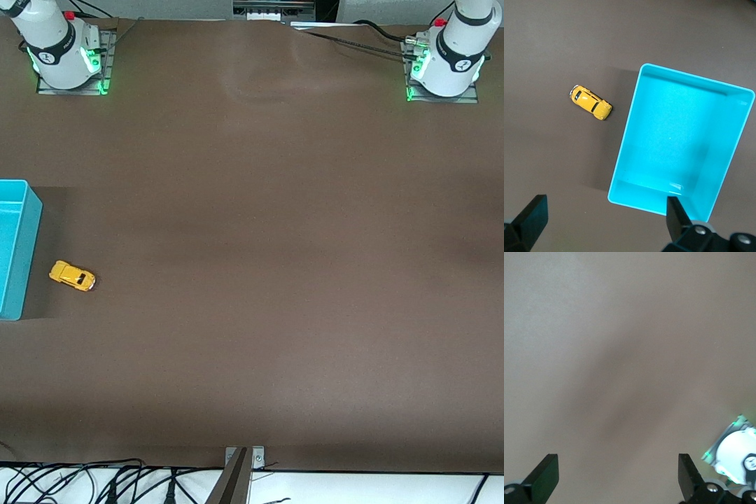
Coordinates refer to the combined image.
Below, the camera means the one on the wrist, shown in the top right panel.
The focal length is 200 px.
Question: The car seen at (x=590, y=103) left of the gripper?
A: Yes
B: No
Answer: A

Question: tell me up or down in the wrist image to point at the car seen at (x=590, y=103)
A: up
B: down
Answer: A

